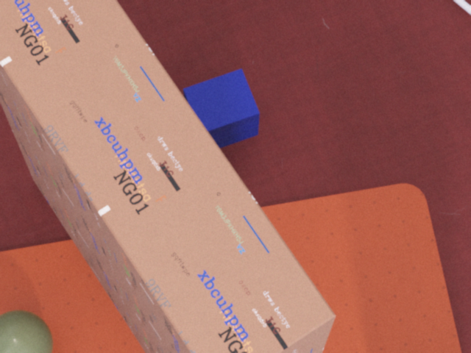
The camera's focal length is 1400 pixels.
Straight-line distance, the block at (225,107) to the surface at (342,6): 11.9 centimetres.
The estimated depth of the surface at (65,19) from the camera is 59.6 centimetres.
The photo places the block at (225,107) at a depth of 83.4 centimetres.
